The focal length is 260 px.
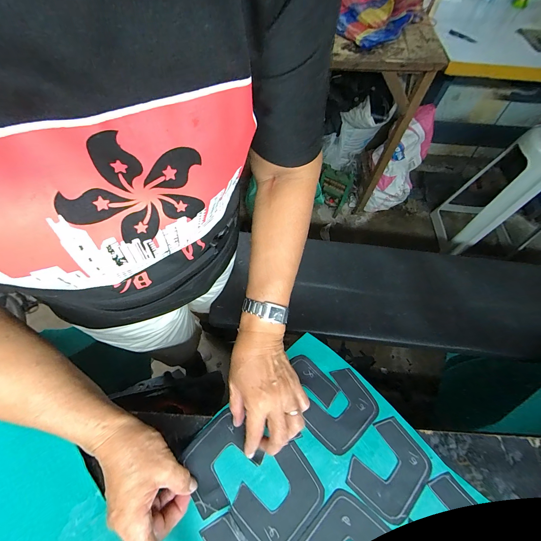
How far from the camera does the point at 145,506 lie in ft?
0.798

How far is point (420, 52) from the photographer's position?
90.5cm

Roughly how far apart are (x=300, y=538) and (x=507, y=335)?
0.648 metres

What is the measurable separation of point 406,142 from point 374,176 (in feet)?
0.823

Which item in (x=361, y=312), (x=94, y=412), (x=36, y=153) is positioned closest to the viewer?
(x=36, y=153)

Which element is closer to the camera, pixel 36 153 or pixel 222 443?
pixel 36 153

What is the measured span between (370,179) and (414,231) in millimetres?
396

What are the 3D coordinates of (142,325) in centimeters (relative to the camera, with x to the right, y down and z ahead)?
(-22.4, 9.6, 46.3)

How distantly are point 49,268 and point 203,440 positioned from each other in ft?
0.896

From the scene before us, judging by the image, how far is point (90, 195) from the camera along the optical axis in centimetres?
16.4

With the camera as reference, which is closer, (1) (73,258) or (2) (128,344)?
(1) (73,258)

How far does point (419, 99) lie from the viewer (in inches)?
41.70

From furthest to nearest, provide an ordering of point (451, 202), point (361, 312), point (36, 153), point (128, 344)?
1. point (451, 202)
2. point (361, 312)
3. point (128, 344)
4. point (36, 153)

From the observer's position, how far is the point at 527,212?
1.502 meters

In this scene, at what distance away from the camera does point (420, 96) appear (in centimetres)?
105.0

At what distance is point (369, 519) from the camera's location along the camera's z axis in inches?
11.80

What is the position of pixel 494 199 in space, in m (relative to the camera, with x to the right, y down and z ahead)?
(1.154, -0.367, 1.362)

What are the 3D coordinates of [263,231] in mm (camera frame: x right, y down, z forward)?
(-9, -48, 323)

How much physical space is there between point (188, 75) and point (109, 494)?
0.349 metres

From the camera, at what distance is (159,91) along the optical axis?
149 millimetres

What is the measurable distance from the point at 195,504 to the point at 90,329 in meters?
0.298

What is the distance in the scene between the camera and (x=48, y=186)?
0.482 feet
